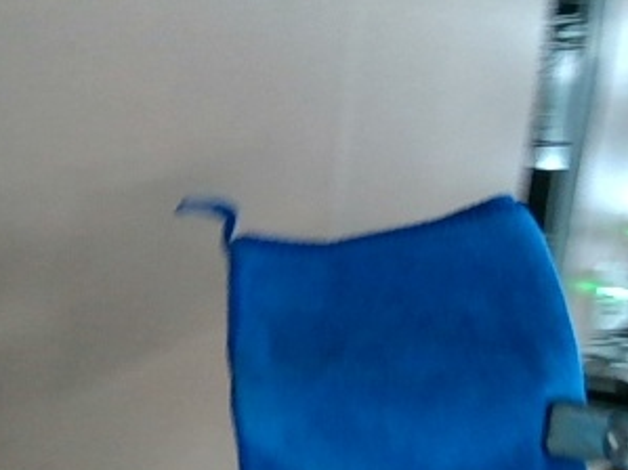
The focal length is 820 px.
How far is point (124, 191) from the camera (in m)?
0.54
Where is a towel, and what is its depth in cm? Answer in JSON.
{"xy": [400, 387], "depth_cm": 34.6}
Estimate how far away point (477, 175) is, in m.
1.24
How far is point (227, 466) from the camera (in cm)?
73.0
